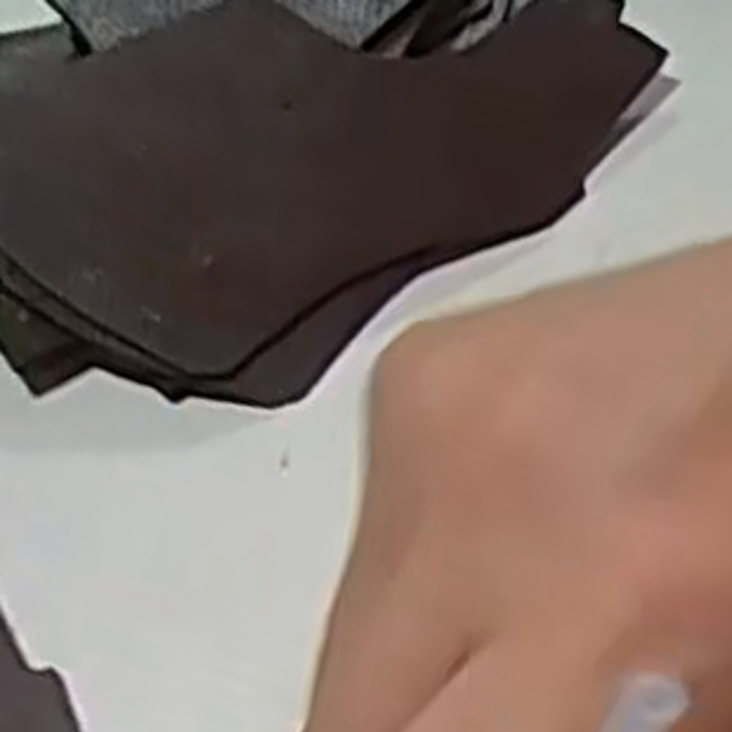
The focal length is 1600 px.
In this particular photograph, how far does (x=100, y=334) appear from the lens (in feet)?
0.974

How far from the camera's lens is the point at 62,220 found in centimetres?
30.1

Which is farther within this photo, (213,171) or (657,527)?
(213,171)

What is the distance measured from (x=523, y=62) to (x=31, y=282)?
118mm

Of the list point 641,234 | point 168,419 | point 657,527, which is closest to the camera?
point 657,527

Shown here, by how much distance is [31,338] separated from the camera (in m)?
0.297

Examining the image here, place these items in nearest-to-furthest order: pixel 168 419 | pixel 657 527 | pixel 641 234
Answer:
pixel 657 527
pixel 168 419
pixel 641 234

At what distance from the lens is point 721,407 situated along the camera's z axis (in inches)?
6.58

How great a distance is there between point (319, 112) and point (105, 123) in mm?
43

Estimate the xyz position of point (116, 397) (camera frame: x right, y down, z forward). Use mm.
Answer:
(-46, 6, 301)

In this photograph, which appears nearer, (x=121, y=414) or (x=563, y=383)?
(x=563, y=383)

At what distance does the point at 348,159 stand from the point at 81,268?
0.191ft

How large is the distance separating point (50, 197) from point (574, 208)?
0.106 m

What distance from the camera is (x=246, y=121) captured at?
0.319 m

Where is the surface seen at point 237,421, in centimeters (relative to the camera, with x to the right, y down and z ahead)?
(-2.3, 1.0, 29.7)

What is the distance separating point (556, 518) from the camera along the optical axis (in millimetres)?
160

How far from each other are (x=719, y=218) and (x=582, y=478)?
0.614 feet

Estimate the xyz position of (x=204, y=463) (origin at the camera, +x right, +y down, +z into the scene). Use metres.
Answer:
(-0.029, 0.017, 0.291)

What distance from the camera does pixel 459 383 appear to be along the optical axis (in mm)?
179

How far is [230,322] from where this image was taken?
30.0cm

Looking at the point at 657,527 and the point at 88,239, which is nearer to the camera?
the point at 657,527

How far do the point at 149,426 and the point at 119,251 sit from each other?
1.31 inches

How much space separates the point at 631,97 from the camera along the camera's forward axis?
0.351 metres
